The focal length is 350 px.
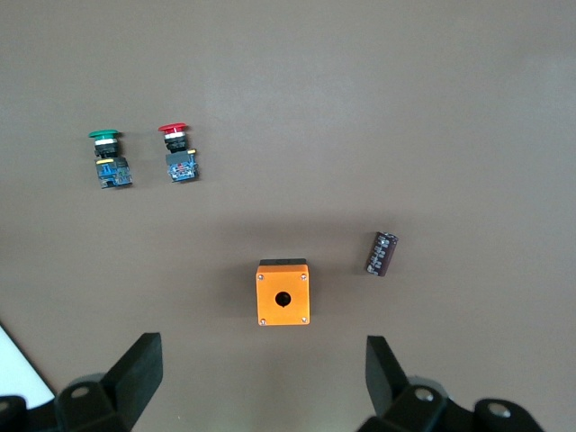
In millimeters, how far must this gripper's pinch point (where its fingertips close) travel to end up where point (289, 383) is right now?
468

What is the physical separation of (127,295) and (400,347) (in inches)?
17.60

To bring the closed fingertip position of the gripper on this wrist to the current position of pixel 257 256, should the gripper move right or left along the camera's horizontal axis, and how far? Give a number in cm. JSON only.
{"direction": "left", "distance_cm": 3.9}

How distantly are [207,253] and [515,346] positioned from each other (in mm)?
522

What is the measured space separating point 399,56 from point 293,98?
15.6cm

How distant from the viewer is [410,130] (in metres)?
0.498

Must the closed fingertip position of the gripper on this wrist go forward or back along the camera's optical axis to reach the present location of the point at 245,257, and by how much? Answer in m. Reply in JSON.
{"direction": "forward", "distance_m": 0.371}

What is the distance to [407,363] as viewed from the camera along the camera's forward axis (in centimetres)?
57.2

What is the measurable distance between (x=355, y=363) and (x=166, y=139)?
0.454 metres

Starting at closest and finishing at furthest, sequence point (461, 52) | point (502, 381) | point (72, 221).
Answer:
point (461, 52) < point (72, 221) < point (502, 381)

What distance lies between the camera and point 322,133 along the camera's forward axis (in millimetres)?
498

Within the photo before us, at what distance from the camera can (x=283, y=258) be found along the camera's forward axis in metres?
0.535

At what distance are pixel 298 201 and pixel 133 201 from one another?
0.805 feet

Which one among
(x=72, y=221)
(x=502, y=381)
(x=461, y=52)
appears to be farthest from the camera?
(x=502, y=381)

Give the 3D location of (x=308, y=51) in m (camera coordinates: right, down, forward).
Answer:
(0.025, -0.228, 0.477)

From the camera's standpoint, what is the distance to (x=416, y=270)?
54.0 cm

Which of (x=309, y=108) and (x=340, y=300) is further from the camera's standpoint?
(x=340, y=300)

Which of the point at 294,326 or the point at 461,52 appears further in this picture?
the point at 294,326

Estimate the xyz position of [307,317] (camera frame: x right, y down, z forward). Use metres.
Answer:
(0.024, 0.141, 0.490)

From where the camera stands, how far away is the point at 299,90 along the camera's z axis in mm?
487

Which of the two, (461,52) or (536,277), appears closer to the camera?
(461,52)

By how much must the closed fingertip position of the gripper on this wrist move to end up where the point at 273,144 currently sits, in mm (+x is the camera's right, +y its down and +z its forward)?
(-14, -165, 338)

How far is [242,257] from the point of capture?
53.5 cm

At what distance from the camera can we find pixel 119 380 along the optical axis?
0.114 m

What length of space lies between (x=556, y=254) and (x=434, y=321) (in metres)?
0.214

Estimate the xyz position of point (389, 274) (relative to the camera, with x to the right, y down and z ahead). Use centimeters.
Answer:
(15.4, 8.8, 54.1)

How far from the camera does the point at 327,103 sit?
490 mm
